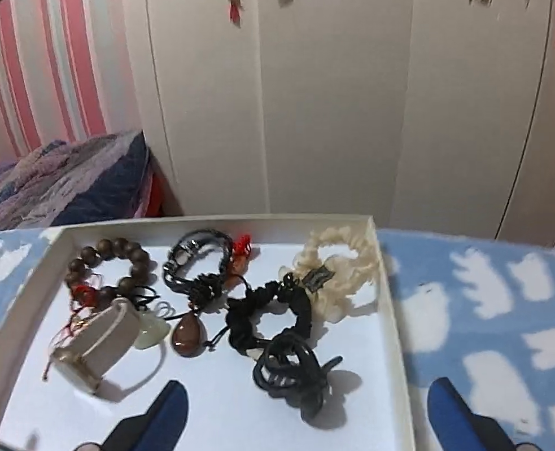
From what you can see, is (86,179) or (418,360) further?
(86,179)

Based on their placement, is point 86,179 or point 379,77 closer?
point 379,77

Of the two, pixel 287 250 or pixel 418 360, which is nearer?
pixel 418 360

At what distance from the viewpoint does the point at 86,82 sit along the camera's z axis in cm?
153.1

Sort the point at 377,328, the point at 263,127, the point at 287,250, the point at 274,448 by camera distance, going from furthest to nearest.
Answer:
the point at 263,127 > the point at 287,250 > the point at 377,328 > the point at 274,448

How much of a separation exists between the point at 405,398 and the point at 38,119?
2250 mm

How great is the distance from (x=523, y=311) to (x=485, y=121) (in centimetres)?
82.3

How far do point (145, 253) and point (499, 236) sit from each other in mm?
1181

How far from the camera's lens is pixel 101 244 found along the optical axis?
13.11 inches

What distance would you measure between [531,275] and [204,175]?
991 mm

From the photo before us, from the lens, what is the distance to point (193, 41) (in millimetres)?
864

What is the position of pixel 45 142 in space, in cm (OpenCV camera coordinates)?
(-141.2, -56.8, 174.6)

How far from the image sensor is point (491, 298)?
10.27 inches

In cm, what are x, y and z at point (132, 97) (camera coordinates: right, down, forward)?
(-73.1, -66.9, 157.3)

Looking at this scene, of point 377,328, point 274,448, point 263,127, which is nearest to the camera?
point 274,448

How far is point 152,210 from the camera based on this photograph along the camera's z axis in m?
1.068

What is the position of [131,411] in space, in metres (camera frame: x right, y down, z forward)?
(-0.106, 0.125, 0.204)

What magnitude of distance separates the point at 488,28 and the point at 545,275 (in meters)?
0.793

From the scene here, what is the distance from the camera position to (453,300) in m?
0.264

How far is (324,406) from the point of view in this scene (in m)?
0.203

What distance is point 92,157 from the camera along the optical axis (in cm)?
120.9

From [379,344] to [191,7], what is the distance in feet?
3.127

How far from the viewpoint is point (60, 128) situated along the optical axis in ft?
5.548
